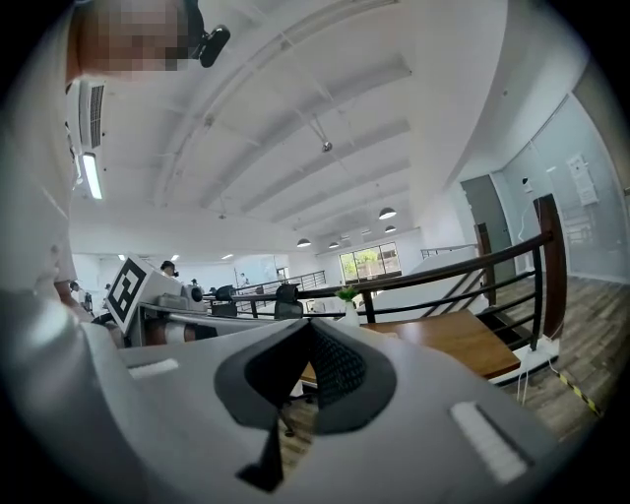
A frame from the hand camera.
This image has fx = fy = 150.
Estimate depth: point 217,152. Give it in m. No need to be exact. About 2.5 m.
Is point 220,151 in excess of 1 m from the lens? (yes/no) Yes.
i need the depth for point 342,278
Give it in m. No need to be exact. About 7.1 m.
